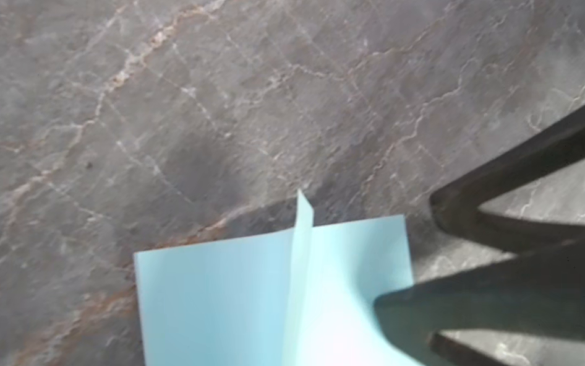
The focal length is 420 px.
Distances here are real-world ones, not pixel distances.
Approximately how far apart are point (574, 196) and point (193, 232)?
158 mm

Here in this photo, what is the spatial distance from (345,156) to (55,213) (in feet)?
0.293

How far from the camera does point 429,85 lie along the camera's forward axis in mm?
161

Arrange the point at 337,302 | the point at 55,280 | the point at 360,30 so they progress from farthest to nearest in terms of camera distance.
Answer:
1. the point at 360,30
2. the point at 337,302
3. the point at 55,280

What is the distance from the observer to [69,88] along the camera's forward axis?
114mm

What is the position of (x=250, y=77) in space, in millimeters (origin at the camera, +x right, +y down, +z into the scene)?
(-14, -30, 134)

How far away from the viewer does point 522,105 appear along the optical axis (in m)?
0.177

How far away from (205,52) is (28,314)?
85mm

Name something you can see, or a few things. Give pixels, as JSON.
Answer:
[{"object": "light blue page", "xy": [303, 250]}]

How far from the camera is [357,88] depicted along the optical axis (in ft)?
0.487

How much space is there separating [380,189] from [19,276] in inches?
4.38

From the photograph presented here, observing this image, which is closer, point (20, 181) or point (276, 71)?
point (20, 181)

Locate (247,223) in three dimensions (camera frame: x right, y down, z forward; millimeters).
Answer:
(-14, 12, 126)

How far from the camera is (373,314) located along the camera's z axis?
0.444 feet

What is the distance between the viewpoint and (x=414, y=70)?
0.159 metres

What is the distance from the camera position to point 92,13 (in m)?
0.119

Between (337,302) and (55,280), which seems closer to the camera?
(55,280)

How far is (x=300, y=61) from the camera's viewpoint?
142 mm
